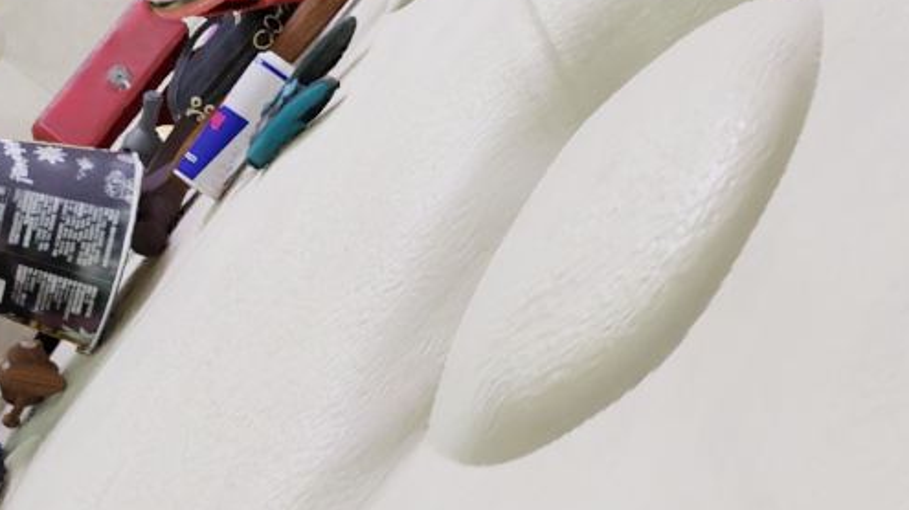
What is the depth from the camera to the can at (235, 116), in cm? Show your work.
Opposite edges: (283, 59), (192, 189)
Physical span across the line of sight ≈ 9.7 cm
Span in pixels = √((283 - 192)² + (189 - 59)²) = 159 px
Focal length ≈ 1690 px
Depth = focal length × physical span / span in pixels = 1690 × 9.7 / 159 = 103.1 cm
